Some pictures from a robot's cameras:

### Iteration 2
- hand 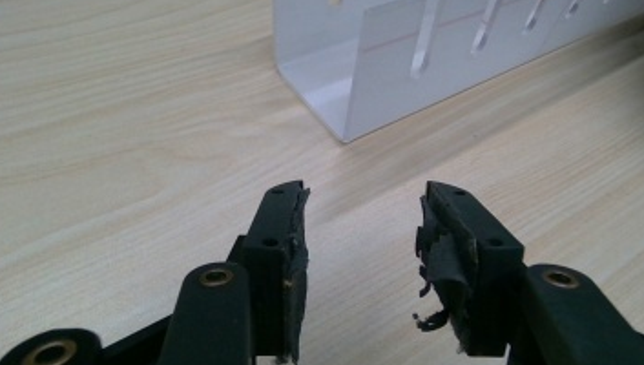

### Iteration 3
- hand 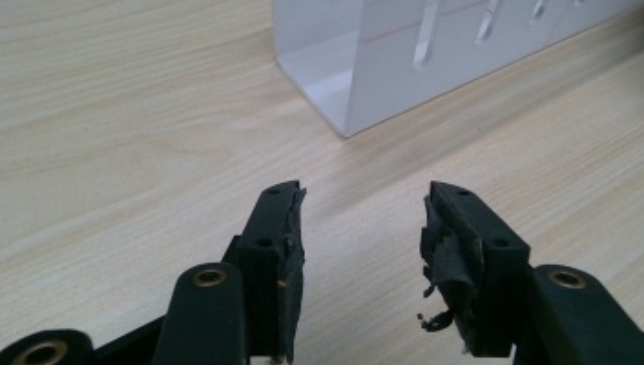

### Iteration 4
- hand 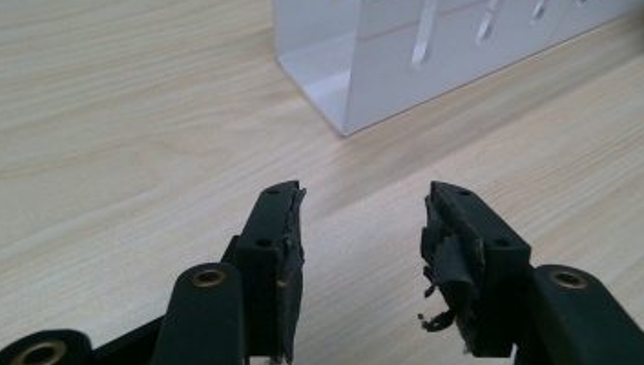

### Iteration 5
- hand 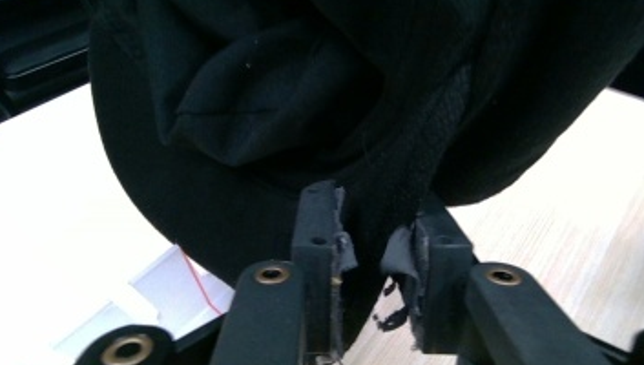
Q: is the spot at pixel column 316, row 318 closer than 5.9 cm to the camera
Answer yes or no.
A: no
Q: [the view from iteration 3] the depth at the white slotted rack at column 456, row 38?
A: about 18.1 cm
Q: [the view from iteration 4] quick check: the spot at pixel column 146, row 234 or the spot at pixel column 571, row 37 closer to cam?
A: the spot at pixel column 146, row 234
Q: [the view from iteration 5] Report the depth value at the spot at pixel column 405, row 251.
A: about 8.6 cm
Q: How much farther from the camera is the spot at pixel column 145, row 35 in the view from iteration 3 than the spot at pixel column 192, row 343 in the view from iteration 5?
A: 16.3 cm
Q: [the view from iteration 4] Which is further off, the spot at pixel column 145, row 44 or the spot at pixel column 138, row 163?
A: the spot at pixel column 145, row 44
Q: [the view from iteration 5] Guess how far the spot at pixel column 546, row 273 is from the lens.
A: about 26.0 cm
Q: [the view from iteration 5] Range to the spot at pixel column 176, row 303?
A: about 21.9 cm
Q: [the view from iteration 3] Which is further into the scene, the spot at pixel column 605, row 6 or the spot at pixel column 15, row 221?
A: the spot at pixel column 605, row 6
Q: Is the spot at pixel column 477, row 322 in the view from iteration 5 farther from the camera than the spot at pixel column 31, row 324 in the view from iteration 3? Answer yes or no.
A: no
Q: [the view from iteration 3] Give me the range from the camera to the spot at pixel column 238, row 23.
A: about 23.7 cm
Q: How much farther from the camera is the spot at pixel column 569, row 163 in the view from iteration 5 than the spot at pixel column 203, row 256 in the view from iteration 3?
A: 18.1 cm
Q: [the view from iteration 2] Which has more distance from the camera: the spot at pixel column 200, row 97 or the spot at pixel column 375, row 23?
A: the spot at pixel column 200, row 97
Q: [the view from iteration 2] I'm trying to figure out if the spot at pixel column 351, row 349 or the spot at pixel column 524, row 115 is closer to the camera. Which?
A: the spot at pixel column 351, row 349
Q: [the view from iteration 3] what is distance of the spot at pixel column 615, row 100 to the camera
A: about 21.7 cm
